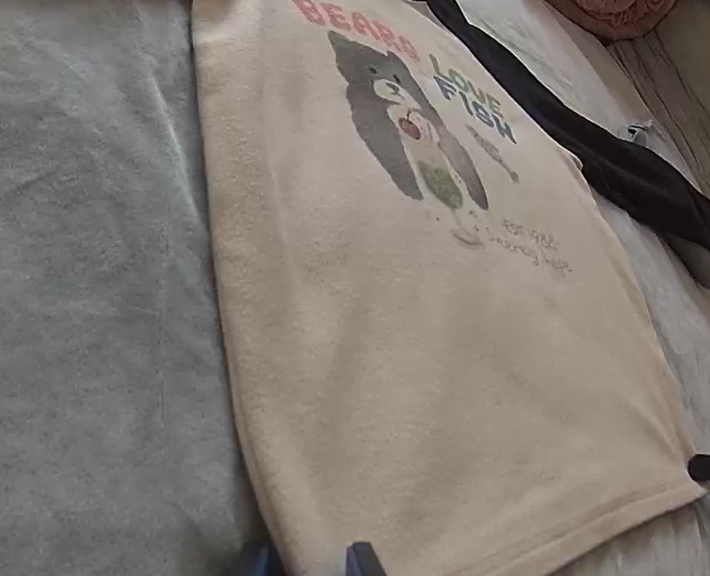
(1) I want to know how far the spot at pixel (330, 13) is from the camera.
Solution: Approx. 342 millimetres
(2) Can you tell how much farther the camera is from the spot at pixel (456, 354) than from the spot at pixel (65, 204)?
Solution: Approx. 80 millimetres
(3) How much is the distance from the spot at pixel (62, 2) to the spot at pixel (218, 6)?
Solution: Approx. 72 millimetres
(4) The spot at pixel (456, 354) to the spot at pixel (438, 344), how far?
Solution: Approx. 10 millimetres
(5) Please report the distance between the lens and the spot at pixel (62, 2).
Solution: Approx. 204 millimetres
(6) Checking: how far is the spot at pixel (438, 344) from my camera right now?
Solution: Approx. 237 millimetres
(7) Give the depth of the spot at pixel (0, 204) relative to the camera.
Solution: Approx. 148 millimetres
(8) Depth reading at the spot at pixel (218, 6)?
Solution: Approx. 253 millimetres
